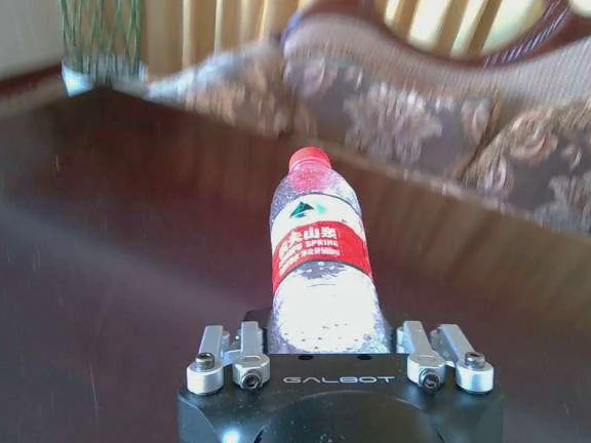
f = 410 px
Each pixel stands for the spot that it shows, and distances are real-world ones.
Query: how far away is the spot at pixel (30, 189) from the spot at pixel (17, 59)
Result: 244.4 centimeters
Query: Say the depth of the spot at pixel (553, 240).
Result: 37.4 centimeters
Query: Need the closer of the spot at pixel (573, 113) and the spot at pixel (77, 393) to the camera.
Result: The spot at pixel (77, 393)
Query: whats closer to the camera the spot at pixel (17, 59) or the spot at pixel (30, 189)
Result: The spot at pixel (30, 189)
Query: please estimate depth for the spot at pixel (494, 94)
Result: 125.9 centimeters
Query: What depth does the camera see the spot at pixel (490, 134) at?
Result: 127.0 centimeters
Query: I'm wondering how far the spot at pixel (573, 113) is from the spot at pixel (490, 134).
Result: 22.3 centimeters
